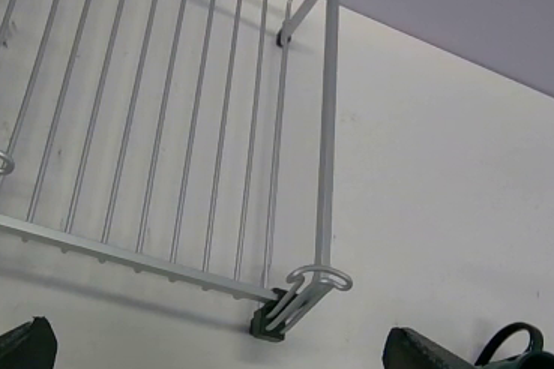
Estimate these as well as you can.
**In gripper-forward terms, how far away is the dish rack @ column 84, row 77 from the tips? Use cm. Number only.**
32.7

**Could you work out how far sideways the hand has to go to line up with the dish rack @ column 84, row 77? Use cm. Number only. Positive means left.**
12.2

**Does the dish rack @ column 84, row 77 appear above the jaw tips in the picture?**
yes

